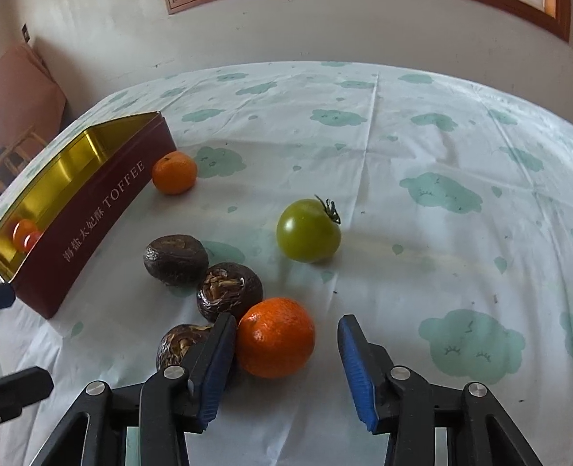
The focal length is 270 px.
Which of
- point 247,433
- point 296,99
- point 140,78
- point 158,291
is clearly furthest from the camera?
point 140,78

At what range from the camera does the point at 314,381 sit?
11.8 cm

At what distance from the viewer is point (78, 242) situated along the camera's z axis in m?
0.181

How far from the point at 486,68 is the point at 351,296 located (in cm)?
95.9

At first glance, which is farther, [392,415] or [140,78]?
[140,78]

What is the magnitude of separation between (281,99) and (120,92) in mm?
613

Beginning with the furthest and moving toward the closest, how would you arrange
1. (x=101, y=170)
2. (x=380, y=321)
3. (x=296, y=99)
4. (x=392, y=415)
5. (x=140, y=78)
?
(x=140, y=78) → (x=296, y=99) → (x=101, y=170) → (x=380, y=321) → (x=392, y=415)

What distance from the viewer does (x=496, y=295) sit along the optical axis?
5.14 inches

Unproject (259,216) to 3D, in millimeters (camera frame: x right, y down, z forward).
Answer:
(-20, -12, 197)

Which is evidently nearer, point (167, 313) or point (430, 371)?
point (430, 371)

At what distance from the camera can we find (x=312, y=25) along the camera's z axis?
29.59 inches

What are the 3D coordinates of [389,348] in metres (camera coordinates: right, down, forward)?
(0.053, 0.058, 0.124)

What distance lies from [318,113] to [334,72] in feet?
0.598

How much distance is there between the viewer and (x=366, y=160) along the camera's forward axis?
0.750 feet

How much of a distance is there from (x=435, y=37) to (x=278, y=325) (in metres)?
0.966

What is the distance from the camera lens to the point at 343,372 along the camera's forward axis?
0.119 metres

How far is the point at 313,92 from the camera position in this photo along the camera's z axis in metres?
0.351

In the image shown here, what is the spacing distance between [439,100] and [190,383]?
42.6cm

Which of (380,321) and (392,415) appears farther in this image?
(380,321)

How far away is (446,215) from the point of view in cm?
17.7

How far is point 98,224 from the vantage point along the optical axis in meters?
0.201

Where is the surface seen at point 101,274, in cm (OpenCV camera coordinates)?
(-14.7, 3.1, 17.9)

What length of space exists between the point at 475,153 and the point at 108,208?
364 millimetres
